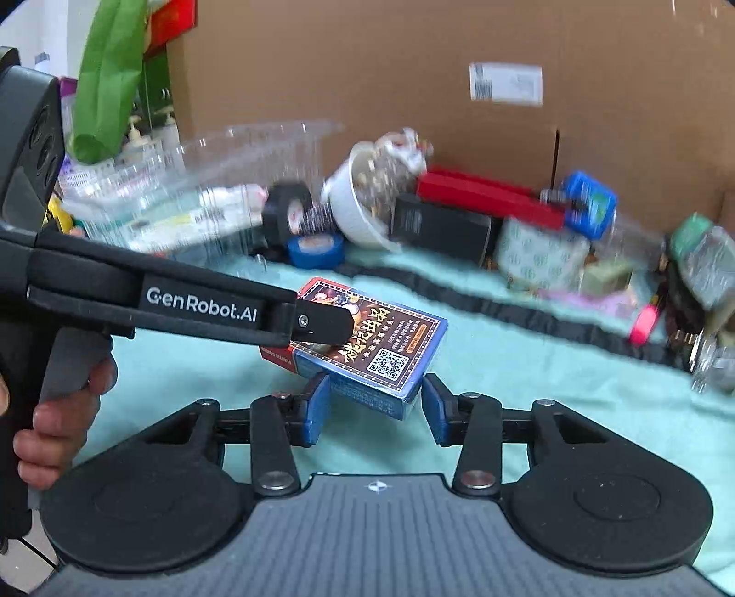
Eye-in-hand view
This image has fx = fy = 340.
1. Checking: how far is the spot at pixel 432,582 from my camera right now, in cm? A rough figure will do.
3 centimetres.
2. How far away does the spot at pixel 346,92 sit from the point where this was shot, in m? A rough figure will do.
0.38 metres.
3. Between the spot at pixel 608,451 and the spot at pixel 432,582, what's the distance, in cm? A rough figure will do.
5 centimetres.
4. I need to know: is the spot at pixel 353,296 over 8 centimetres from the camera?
Yes.
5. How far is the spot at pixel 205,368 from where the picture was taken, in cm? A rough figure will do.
23 centimetres.
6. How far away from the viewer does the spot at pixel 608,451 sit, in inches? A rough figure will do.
2 inches.
